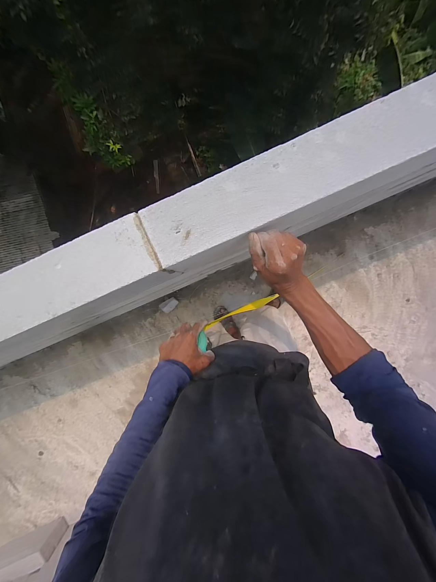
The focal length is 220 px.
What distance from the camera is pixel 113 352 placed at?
148.4 cm

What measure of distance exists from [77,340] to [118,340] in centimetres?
27.5

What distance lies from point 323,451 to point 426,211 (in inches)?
69.99

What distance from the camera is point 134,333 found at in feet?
4.820

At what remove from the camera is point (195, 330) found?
47.6 centimetres

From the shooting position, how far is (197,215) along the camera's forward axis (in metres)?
0.344

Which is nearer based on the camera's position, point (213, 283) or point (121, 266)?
point (121, 266)

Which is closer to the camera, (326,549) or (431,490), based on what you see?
(326,549)

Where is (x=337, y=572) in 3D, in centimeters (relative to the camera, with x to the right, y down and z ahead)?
(7.0, 16.6, 13.2)

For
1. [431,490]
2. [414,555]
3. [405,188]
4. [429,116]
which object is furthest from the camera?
[405,188]

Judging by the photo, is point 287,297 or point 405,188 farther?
point 405,188

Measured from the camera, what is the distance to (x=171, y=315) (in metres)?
1.448

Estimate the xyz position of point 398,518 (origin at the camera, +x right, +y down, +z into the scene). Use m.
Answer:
(0.130, 0.164, 0.160)

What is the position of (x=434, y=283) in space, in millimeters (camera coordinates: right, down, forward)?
(1366, -48, 1402)

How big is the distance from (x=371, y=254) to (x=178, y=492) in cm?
160.8

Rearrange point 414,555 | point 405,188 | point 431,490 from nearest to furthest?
point 414,555 → point 431,490 → point 405,188

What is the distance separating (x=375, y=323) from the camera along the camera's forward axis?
140.8cm

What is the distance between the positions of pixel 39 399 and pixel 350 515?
6.630ft

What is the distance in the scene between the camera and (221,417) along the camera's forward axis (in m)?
0.300

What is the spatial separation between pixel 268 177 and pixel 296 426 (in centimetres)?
35.0

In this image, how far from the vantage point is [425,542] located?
0.146 m

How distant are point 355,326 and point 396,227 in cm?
66.3

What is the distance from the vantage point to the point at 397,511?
16.5 centimetres
